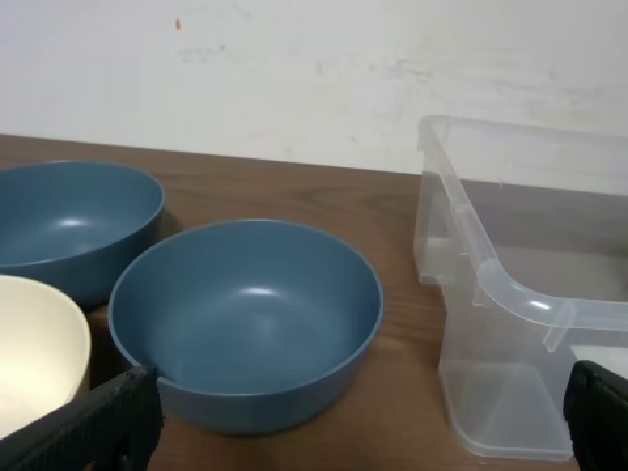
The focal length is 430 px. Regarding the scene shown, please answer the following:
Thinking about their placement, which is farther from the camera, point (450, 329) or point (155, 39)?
point (155, 39)

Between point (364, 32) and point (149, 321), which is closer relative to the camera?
point (149, 321)

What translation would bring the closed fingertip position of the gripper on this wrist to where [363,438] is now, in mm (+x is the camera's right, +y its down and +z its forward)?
(22, 92, 165)

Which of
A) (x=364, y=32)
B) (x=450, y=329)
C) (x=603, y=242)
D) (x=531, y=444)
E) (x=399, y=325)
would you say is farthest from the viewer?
(x=364, y=32)

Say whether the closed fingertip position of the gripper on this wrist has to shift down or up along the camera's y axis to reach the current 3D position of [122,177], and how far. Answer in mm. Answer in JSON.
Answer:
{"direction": "up", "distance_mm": 88}

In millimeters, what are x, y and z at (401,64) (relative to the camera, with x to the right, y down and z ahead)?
(111, -216, 529)

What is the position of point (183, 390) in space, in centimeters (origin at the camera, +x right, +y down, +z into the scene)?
(-6.2, 7.5, 21.1)

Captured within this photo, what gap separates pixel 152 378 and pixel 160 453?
18.6 cm

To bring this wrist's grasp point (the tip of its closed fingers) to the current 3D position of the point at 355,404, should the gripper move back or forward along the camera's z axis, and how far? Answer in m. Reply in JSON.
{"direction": "forward", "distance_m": 0.185}

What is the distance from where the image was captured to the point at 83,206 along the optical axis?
0.427 metres

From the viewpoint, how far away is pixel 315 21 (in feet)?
1.687

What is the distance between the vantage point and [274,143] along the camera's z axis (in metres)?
0.601

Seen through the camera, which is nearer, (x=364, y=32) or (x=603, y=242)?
(x=603, y=242)

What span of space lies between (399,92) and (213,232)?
1.103ft

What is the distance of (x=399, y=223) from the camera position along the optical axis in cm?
48.7

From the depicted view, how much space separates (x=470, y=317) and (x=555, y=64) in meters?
0.443

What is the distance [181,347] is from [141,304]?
0.143ft

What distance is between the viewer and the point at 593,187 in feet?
1.331

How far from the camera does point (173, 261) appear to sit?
0.320 metres

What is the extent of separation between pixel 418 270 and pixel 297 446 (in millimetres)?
211

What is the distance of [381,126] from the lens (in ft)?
1.882

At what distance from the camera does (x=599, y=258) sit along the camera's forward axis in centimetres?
43.2

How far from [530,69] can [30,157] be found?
64.4 centimetres

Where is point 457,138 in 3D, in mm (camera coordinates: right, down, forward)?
(136, -92, 390)

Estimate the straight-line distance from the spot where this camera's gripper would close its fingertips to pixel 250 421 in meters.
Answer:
0.149

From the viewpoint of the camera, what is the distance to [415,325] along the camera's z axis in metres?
0.346

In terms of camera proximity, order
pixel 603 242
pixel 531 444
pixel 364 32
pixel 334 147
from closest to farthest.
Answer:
1. pixel 531 444
2. pixel 603 242
3. pixel 364 32
4. pixel 334 147
